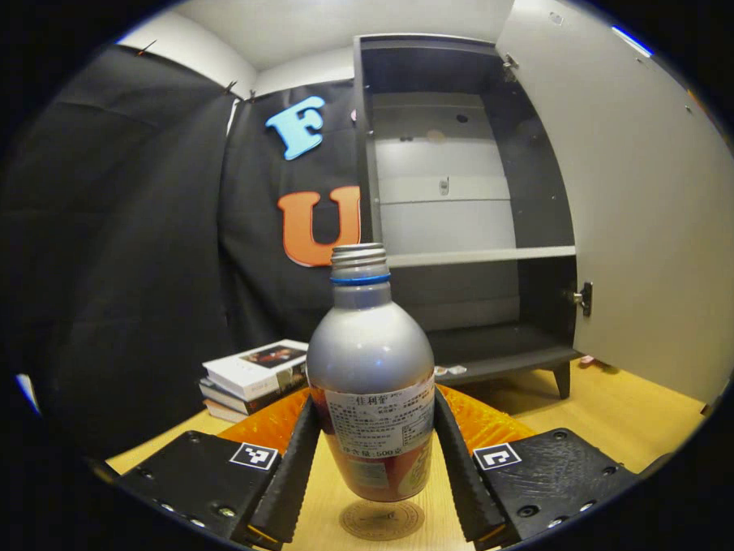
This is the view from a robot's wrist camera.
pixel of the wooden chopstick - No wooden chopstick in this image
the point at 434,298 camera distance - 59.4 cm
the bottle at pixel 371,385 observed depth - 9.3 cm
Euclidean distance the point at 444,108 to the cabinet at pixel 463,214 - 39.8 cm
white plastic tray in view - No
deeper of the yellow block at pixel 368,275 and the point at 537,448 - No yellow block visible
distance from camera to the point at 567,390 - 33.4 cm
